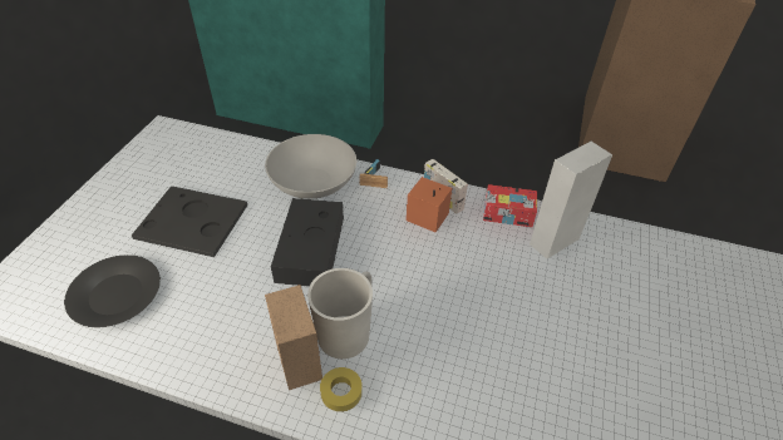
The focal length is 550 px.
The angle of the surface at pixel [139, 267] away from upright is 67 deg.
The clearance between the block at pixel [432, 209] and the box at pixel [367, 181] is 3 inches.
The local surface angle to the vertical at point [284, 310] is 90 deg.
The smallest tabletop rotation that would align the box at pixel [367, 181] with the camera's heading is 82 deg.
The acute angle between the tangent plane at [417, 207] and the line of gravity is 0 deg.
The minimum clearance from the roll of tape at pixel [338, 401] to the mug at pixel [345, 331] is 1 inch.
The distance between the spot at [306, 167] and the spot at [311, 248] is 11 inches.
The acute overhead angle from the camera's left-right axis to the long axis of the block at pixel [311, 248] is 85 deg.
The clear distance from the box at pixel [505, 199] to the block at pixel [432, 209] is 3 inches.
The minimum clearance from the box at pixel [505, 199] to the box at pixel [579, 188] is 1 inch.
